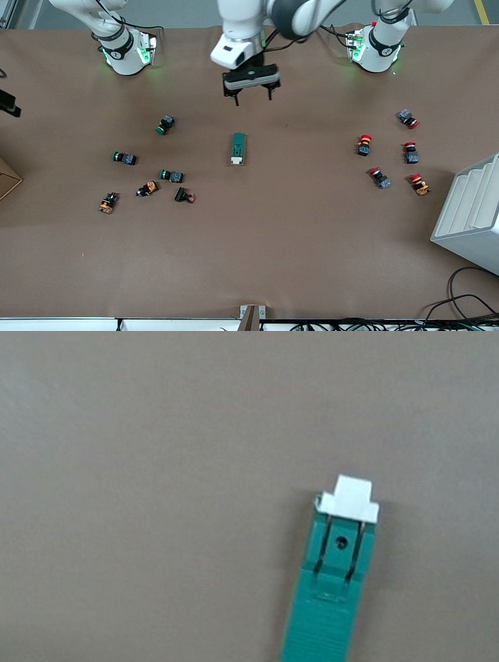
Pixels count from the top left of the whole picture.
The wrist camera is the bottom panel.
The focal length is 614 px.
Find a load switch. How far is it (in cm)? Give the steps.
Position in the image: (332, 579)
Edge pixels: (301, 569), (362, 584)
Size in pixels = sqrt((362 - 301)**2 + (584 - 569)**2) = 63 px
Actual size ~ 4.3 cm
Distance = focal length * actual size / size in pixels = 614 * 4.3 / 63 = 41.9 cm
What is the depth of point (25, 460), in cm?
47.7
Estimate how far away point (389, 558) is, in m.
0.450
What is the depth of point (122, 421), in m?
0.474
